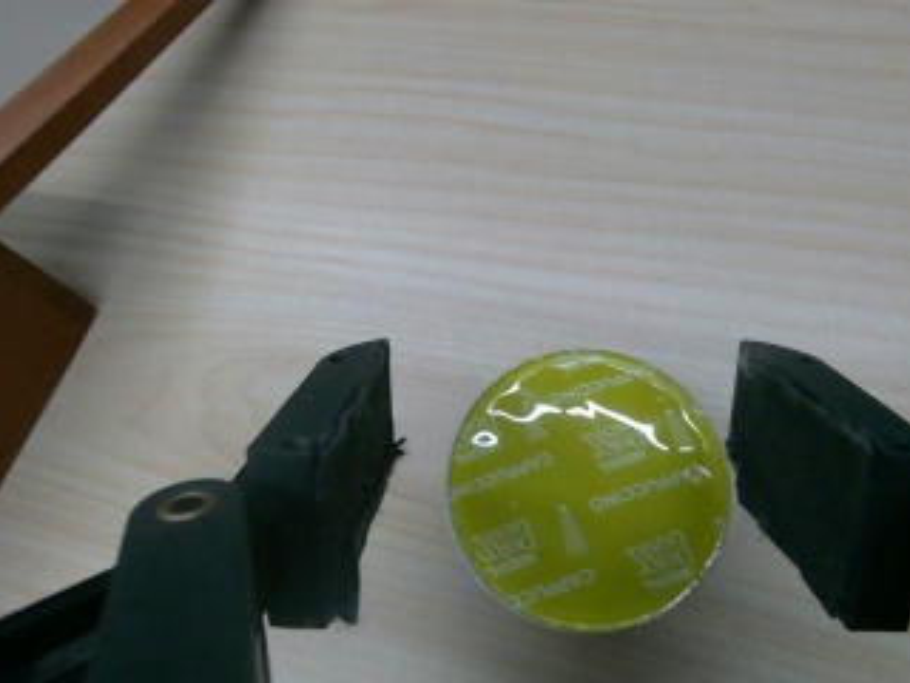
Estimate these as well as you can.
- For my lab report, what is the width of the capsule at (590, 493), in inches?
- About 1.6in, judging by the image.
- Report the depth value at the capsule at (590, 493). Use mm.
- The camera is 108mm from the capsule at (590, 493).
